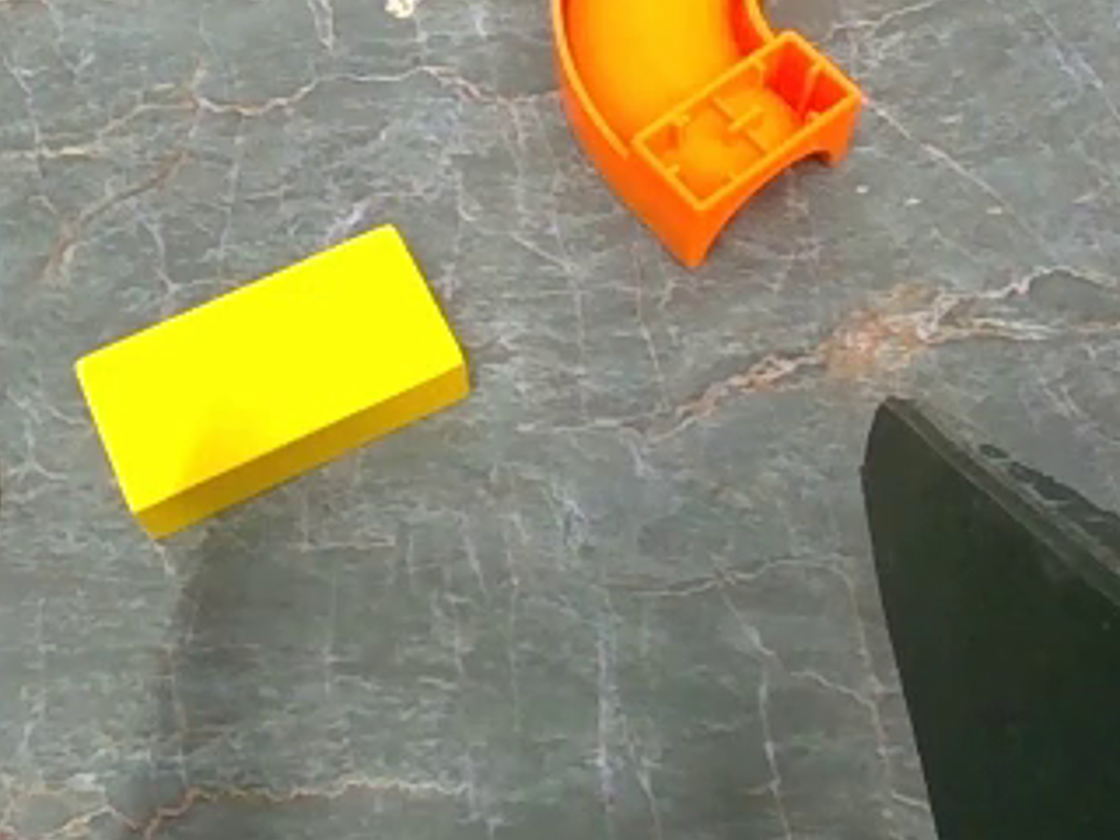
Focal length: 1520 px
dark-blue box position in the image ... Dark-blue box not found
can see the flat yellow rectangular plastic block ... Yes
